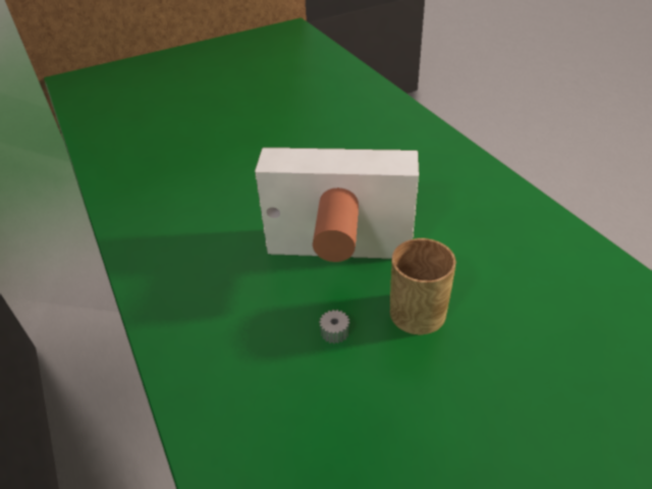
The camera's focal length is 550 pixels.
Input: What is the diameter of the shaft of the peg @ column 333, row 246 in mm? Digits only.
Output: 43
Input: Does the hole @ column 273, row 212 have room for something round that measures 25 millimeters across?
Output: no
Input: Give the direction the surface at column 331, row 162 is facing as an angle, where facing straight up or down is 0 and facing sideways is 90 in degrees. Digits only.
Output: 0
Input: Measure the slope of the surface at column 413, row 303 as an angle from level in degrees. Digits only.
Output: 89
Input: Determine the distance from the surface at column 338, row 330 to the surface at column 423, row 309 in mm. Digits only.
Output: 86
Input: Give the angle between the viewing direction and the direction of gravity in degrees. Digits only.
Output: 47
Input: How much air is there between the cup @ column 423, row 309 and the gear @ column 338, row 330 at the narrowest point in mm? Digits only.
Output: 46
